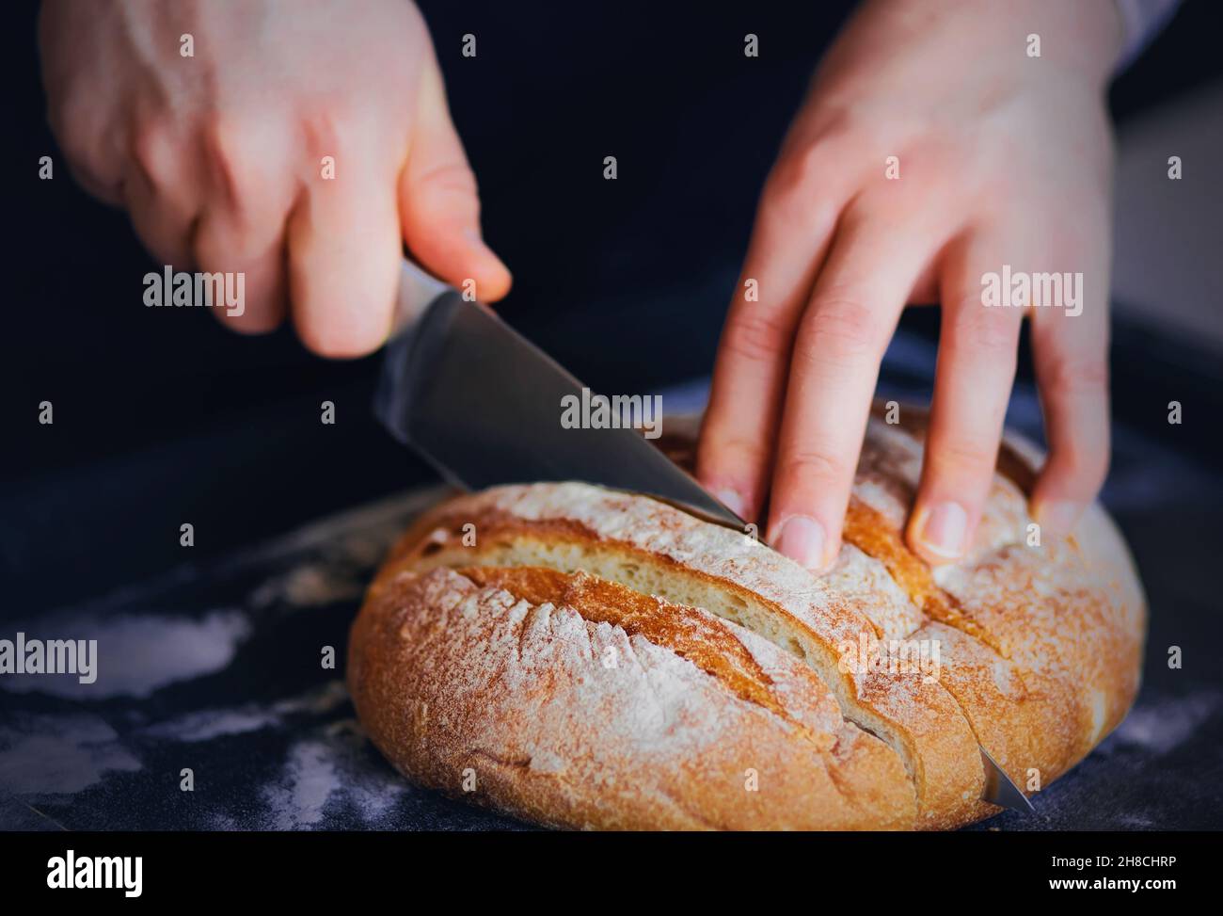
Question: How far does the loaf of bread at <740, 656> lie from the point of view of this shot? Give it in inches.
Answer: 17.1

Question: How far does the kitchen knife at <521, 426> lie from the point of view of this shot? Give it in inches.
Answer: 19.5

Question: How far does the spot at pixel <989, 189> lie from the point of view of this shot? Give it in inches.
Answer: 18.9

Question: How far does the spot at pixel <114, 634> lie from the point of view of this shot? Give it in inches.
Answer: 20.9

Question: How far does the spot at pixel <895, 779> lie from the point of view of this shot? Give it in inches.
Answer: 16.7

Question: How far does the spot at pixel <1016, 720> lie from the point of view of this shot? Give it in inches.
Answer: 17.5

